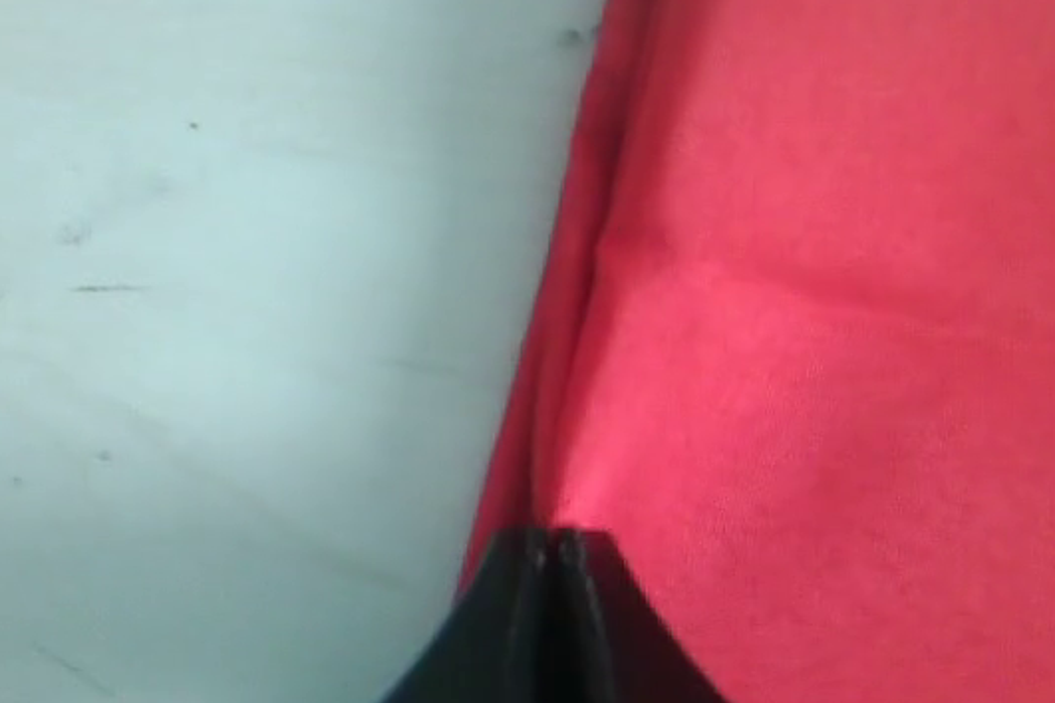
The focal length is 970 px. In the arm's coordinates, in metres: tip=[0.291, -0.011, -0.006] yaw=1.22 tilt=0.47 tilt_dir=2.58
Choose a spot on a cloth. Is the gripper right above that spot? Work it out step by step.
Cloth: pixel (875, 404)
Spot straight below the gripper: (550, 583)
Offset right in the image ≈ 0.045 m
Offset up in the image ≈ 0.024 m
Image right, in the arm's axes = (cos(yaw), sin(yaw)) = (cos(1.22), sin(1.22)) = (0.344, 0.939)
Image up, in the arm's axes = (-sin(yaw), cos(yaw)) = (-0.939, 0.344)
Move = offset right × image right + offset up × image up = 0.045 × (0.344, 0.939) + 0.024 × (-0.939, 0.344) = (-0.007, 0.051) m
New position = tip + move = (0.291, -0.011) + (-0.007, 0.051) = (0.284, 0.040) m
Length of the move = √((-0.007)² + 0.051²) = 0.051 m
Lined up (within 0.02 m)? 0.051 ≥ 0.02, so no
